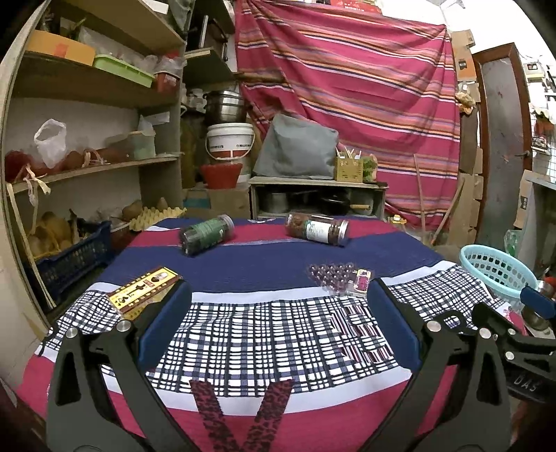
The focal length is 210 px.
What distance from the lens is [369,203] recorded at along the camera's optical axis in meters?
1.157

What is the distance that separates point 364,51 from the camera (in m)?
1.109

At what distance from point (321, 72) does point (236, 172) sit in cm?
94.5

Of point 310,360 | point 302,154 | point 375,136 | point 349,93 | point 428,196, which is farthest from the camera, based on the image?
point 428,196

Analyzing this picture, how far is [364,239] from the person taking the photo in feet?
1.586

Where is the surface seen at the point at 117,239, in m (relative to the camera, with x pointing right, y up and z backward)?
(-0.544, -0.060, -0.579)

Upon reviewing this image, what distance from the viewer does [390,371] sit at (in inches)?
6.18

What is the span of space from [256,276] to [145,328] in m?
0.295

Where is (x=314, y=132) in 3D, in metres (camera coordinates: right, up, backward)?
(0.205, 0.497, -1.117)

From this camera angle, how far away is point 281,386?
15.8 cm

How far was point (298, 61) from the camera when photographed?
119.2cm

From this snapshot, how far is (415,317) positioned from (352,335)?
18.2cm

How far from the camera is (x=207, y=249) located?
451 millimetres

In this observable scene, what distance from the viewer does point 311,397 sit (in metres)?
0.143

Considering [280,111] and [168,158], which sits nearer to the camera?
[168,158]

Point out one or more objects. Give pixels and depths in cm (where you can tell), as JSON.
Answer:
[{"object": "brown jar", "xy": [318, 229], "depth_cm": 46.8}, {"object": "blue crate", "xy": [73, 257]}, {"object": "clear blister pack", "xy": [339, 278]}, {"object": "striped curtain", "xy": [348, 87], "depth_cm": 123.6}, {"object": "light blue basket", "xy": [497, 271]}, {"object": "low cabinet", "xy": [318, 198], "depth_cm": 123.6}]

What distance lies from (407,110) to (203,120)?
1.502m

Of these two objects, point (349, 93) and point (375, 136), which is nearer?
point (349, 93)
